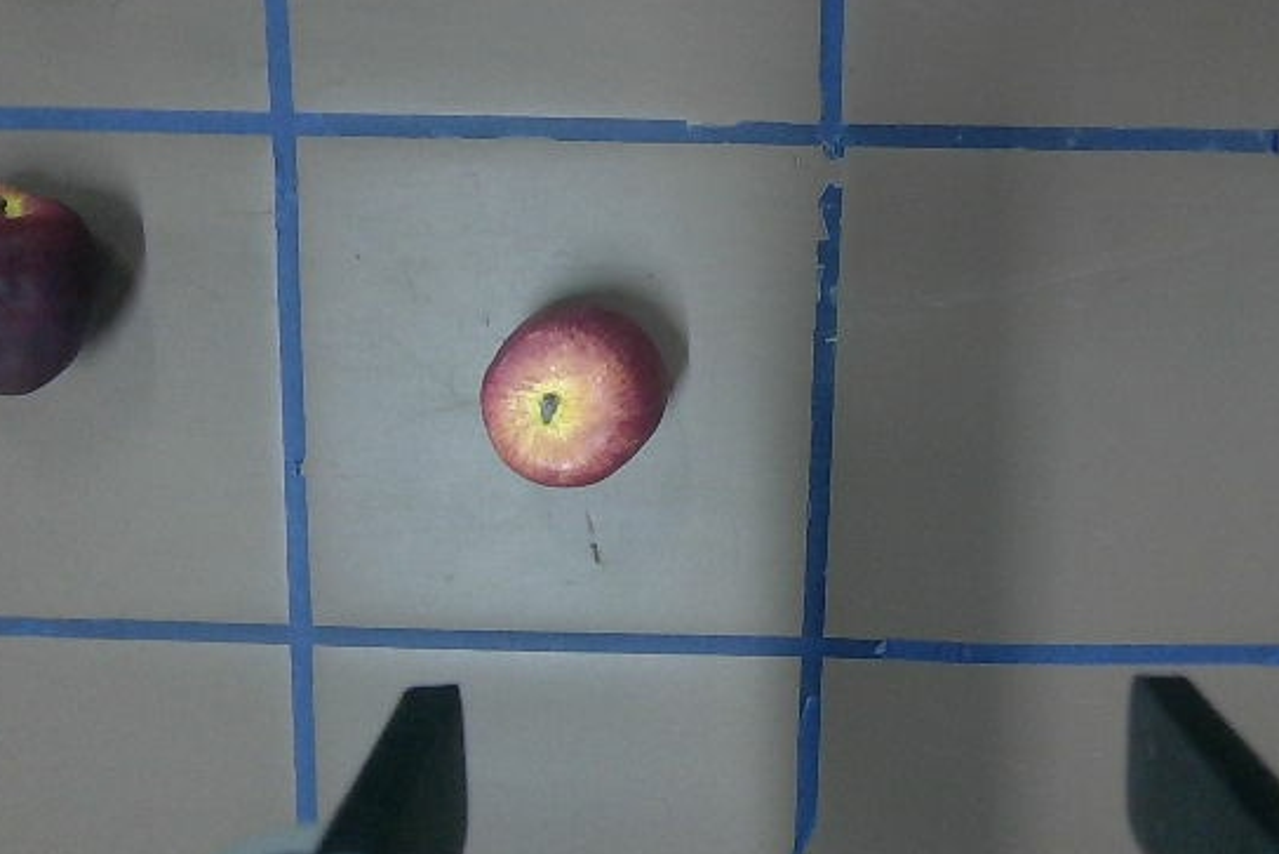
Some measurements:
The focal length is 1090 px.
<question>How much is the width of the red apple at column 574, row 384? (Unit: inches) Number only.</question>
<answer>3.0</answer>
